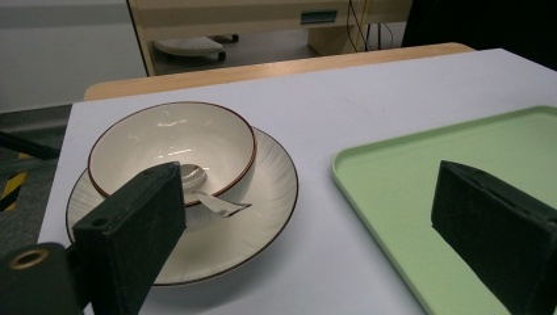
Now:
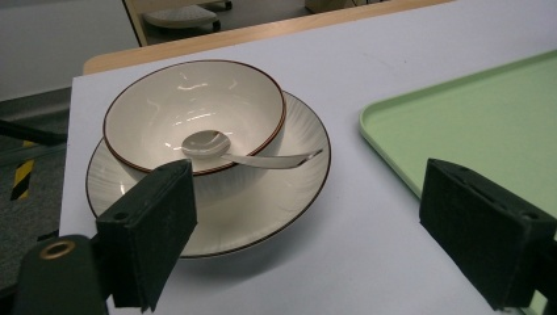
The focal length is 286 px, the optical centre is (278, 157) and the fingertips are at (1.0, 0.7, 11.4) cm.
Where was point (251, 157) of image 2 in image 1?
[214, 198]
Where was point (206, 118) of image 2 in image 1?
[187, 154]
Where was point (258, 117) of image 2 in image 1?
[233, 155]
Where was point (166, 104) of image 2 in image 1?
[149, 139]
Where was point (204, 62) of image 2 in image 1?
[187, 103]
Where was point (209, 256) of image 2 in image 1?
[173, 285]
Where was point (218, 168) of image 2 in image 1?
[186, 204]
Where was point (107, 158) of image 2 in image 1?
[89, 185]
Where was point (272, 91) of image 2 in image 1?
[246, 133]
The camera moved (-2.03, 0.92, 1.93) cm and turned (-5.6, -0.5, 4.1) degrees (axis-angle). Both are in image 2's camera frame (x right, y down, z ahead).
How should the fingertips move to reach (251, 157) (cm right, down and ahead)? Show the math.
Same point in image 1: (214, 198)
Lens distortion: small
Without the rotation = (214, 198) rotated by (5.6, 0.5, -4.1) degrees = (219, 174)
Disparity in x = 219 - 251 = -32 px
Pixels from centre = 219 - 278 = -59 px
Depth = (focal length * move right - pixels from centre * move ahead) / disparity = (286 * (-2.03) - (-59) * 1.93) / (-32) = (-580.58 - (-113.87)) / (-32) = -466.71 / (-32) = 14.6 cm
Right of the camera = (x - centre x) * depth / focal length = (251 - 278) * 14.6 / 286 = -1.4 cm
Down from the camera = (y - centre y) * depth / focal length = (157 - 157) * 14.6 / 286 = 0.0 cm
Offset = (right, down, depth) - fingertips = (-1.4, 0.0, 14.6) - (1.0, 0.7, 11.4) = (-2.4, -0.7, 3.2) cm
Between the fingers? no
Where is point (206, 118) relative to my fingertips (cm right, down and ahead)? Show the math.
Same point in image 1: (187, 154)
Lens distortion: small
Without the rotation = (187, 154) rotated by (5.6, 0.5, -4.1) degrees = (188, 132)
Disparity in x = 188 - 206 = -18 px
Pixels from centre = 188 - 278 = -90 px
Depth = (focal length * move right - pixels from centre * move ahead) / disparity = (286 * (-2.03) - (-90) * 1.93) / (-18) = (-580.58 - (-173.7)) / (-18) = -406.88 / (-18) = 22.6 cm
Right of the camera = (x - centre x) * depth / focal length = (206 - 278) * 22.6 / 286 = -5.7 cm
Down from the camera = (y - centre y) * depth / focal length = (118 - 157) * 22.6 / 286 = -3.1 cm
Offset = (right, down, depth) - fingertips = (-5.7, -3.1, 22.6) - (1.0, 0.7, 11.4) = (-6.7, -3.8, 11.2) cm
Between the fingers? no
